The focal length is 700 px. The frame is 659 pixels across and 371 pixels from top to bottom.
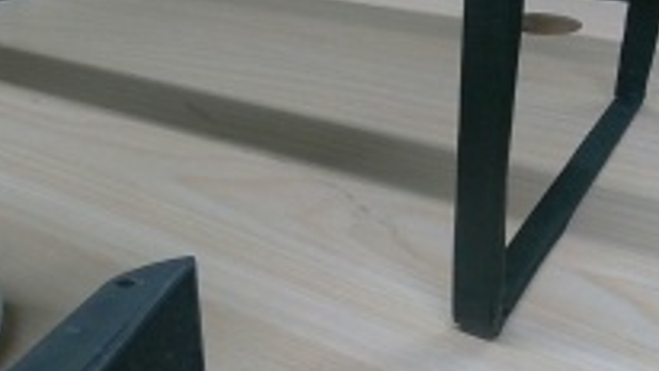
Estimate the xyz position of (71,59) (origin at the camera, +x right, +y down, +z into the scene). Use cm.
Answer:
(-9.1, -4.5, 26.5)

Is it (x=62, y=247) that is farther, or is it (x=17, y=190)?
(x=17, y=190)

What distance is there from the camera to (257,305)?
12.7 cm

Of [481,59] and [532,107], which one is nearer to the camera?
[481,59]

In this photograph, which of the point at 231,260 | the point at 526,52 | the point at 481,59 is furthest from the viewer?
the point at 526,52

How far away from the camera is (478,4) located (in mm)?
88

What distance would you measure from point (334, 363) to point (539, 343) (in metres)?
0.034

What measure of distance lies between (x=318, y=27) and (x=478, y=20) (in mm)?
206

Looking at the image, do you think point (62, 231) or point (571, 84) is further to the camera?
point (571, 84)

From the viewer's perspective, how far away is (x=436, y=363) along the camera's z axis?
0.110 metres

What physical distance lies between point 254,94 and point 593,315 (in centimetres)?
13.7

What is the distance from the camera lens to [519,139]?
18.5cm

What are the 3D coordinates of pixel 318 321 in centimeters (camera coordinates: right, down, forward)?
(-0.2, 2.4, 12.1)

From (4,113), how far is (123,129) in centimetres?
4.3

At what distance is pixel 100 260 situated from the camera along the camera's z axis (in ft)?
0.473

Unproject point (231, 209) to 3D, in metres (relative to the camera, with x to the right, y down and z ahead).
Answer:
(-0.021, 0.006, 0.160)

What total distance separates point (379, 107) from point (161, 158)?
65mm

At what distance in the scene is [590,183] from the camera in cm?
15.7

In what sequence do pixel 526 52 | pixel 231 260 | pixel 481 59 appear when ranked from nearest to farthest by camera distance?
1. pixel 481 59
2. pixel 231 260
3. pixel 526 52

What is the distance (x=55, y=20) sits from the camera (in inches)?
12.36

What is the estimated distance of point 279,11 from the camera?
1.037ft

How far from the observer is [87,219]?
0.525ft

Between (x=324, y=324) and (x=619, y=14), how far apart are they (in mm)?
232
